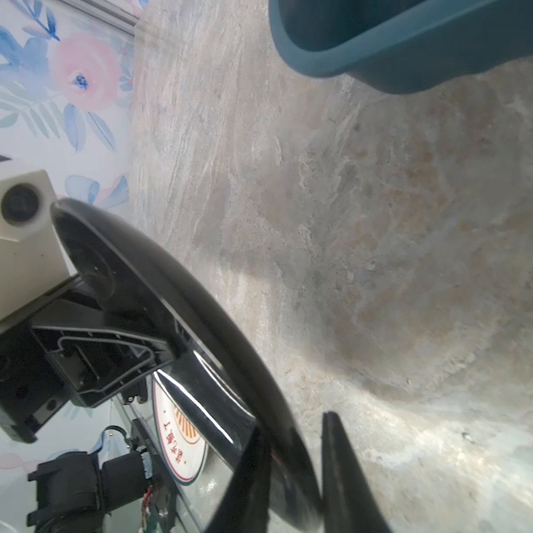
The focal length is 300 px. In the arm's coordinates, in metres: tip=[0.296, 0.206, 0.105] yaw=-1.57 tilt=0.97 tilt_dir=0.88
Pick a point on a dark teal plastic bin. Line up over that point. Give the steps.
Dark teal plastic bin: pixel (405, 45)
Spot straight below the gripper: (428, 383)
Error right in the image ≈ 0.032 m (measured in the arm's xy plane; from this camera angle, the point appears left of the landing spot)
Error up in the image ≈ 0.115 m
Image right, in the arm's axes = (cos(yaw), sin(yaw)) = (cos(-1.57), sin(-1.57)) = (0.001, -1.000)
Image up, in the arm's axes = (-sin(yaw), cos(yaw)) = (1.000, 0.001)
Move = error right * image right + error up * image up = 0.032 * (0.001, -1.000) + 0.115 * (1.000, 0.001) = (0.115, -0.032) m
Goal = tip + move = (0.296, 0.206) + (0.115, -0.032) = (0.411, 0.174) m
Length of the move = sqrt(0.115^2 + (-0.032)^2) = 0.119 m
Lined up before moving (within 0.02 m)? 0.119 >= 0.02, so no
